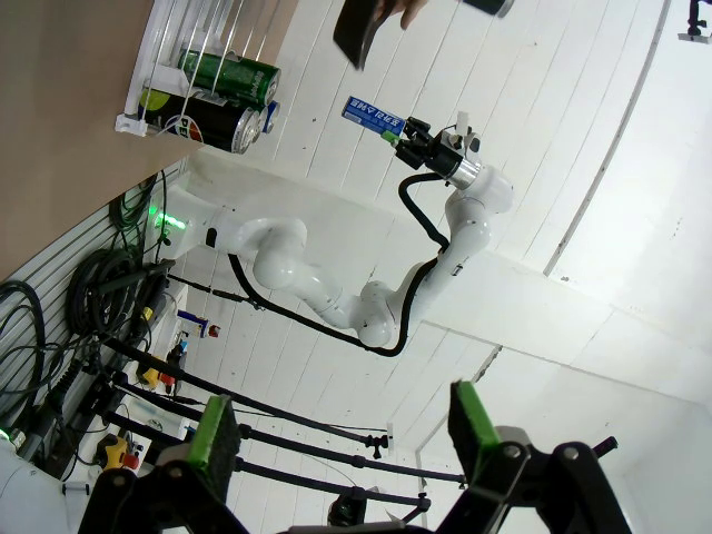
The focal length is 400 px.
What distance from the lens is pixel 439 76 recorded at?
186.5 cm

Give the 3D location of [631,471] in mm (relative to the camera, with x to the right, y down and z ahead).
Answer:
(3394, 2438, 3623)

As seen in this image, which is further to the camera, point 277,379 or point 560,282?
point 277,379

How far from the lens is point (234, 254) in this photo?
994 mm

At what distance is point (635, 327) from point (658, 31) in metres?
2.165

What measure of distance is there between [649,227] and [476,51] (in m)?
1.669

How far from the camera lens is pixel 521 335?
2.566 m

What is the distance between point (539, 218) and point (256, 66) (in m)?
2.157

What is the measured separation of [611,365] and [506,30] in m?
2.596

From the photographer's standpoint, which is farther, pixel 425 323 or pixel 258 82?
pixel 425 323

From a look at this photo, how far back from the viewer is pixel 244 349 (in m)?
2.618

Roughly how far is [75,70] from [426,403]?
297.7cm

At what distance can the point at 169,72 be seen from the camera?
0.385 metres

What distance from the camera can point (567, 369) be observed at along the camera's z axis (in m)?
2.758

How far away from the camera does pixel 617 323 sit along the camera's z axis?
100.15 inches

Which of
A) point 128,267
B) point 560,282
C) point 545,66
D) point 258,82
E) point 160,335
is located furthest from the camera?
point 560,282

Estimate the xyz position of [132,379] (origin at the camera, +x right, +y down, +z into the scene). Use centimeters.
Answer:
(-58.7, 29.0, 93.8)

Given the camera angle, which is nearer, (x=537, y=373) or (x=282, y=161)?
(x=282, y=161)

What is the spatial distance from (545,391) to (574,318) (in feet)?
2.347

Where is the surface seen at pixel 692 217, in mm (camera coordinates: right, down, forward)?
(2467, -390, 2153)

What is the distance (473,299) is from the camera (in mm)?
2438

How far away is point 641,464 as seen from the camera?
357.3cm

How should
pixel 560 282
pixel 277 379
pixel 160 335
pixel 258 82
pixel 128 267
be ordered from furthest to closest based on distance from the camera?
pixel 277 379 → pixel 560 282 → pixel 160 335 → pixel 128 267 → pixel 258 82
